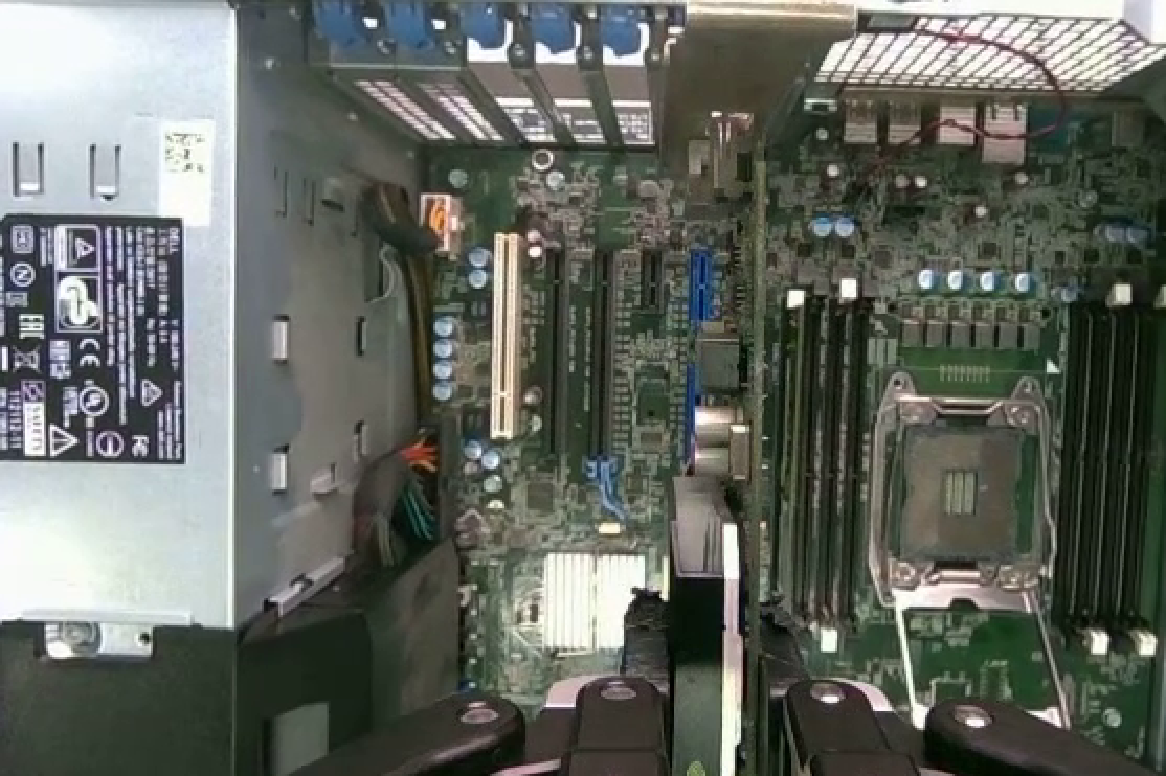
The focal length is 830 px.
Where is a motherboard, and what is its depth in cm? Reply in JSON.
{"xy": [959, 348], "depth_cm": 35.5}
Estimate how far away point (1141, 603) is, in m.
0.36
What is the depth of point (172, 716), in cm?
21.6
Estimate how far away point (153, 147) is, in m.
0.21
